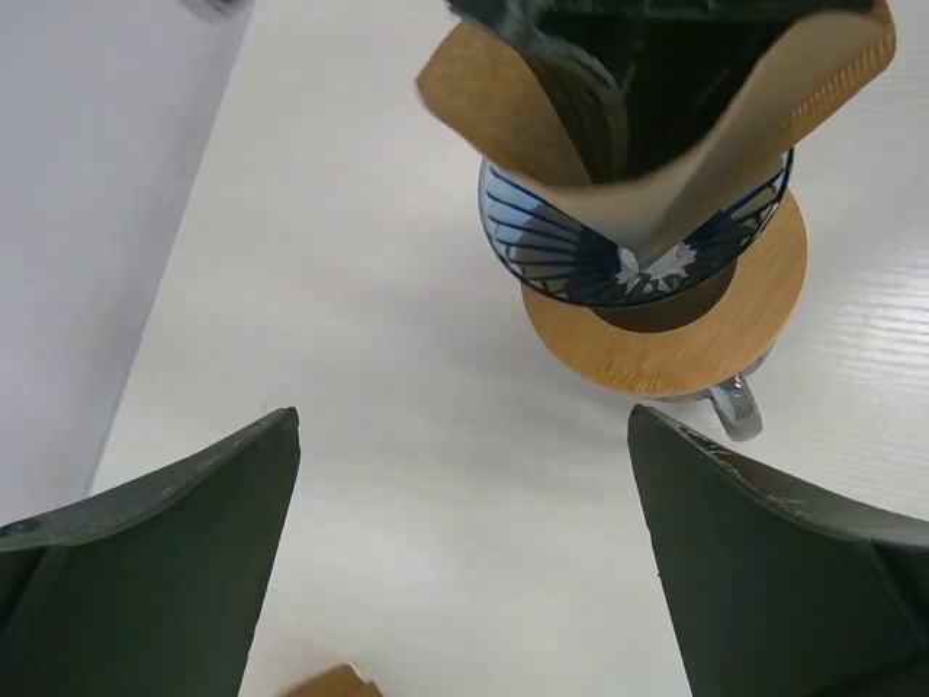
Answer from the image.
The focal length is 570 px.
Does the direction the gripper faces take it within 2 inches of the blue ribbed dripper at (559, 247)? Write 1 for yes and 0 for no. 1
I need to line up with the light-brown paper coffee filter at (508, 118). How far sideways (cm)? right: 1.4
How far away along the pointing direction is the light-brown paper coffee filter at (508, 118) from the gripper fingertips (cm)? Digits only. 8.6
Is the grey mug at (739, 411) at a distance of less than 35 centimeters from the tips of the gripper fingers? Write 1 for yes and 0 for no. 1
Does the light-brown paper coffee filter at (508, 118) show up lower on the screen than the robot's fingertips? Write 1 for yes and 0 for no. 0
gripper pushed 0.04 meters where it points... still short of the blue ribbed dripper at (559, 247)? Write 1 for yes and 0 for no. 1
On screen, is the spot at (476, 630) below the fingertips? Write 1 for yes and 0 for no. 1
